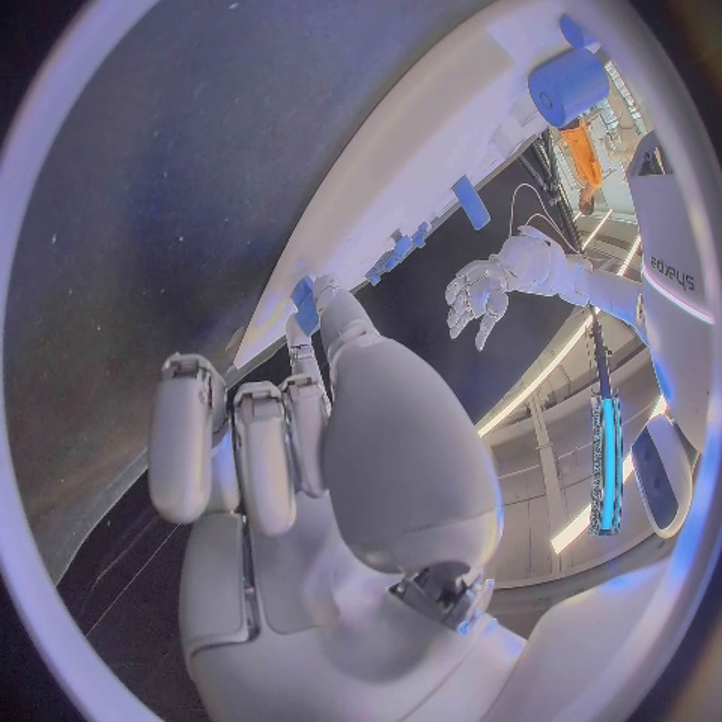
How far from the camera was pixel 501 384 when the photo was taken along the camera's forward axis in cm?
125.2

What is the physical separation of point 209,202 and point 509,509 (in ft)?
10.653

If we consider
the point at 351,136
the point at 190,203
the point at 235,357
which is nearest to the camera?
the point at 190,203

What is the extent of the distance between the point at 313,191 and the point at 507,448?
349.8 cm

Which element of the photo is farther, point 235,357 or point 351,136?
point 235,357

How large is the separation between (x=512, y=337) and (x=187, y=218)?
5.216ft

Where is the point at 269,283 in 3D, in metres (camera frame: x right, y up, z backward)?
(-0.047, 0.035, -0.106)

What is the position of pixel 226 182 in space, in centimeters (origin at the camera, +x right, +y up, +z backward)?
(-3.2, 3.6, -3.7)

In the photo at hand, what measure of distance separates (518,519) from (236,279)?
123.89 inches

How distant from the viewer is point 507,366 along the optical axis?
3.962 feet

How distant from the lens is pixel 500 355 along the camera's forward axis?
47.06 inches

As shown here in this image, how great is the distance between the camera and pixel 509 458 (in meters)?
2.337

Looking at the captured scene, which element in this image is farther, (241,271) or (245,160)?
(241,271)

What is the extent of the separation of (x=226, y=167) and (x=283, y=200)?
1.15 inches

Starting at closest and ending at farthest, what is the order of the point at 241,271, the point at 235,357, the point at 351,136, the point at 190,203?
the point at 190,203 → the point at 351,136 → the point at 241,271 → the point at 235,357

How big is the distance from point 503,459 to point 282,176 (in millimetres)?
3462

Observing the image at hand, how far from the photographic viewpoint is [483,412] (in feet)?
4.340

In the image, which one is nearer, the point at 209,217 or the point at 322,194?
the point at 209,217

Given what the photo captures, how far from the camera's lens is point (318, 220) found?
3.05 inches

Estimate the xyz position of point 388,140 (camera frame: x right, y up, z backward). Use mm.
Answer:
(12, 61, -54)

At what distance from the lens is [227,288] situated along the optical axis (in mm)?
75

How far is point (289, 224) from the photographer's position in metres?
0.076

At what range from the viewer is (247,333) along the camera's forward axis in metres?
0.134
